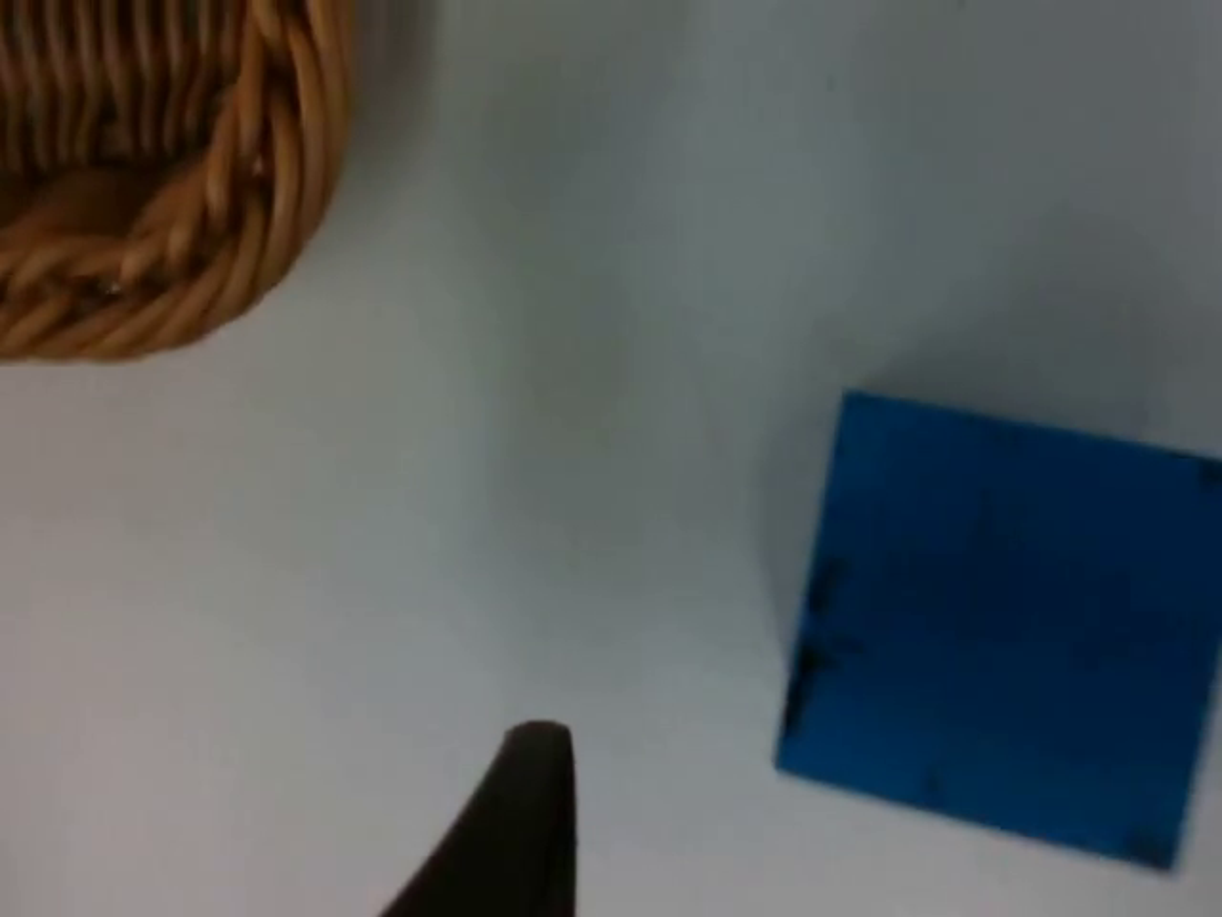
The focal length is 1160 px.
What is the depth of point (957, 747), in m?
0.14
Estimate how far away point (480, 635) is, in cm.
21.0
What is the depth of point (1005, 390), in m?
0.19
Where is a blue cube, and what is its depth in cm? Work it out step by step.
Location: (1003, 621)
Opposite edges: (973, 822), (1050, 428)
Size in pixels = √((1050 - 973)² + (822 - 428)²) = 401 px
Physical size ≈ 5.0 cm
Distance from the camera = focal length × physical size / size in pixels = 1160 × 5.0 / 401 = 14.5 cm
